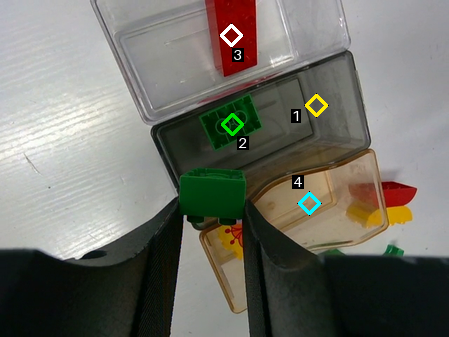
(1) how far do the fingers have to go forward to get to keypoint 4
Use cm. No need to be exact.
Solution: 8
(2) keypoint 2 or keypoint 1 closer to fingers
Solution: keypoint 2
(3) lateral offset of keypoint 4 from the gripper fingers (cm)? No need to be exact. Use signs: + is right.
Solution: +10
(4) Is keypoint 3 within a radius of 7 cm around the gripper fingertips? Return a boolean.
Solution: false
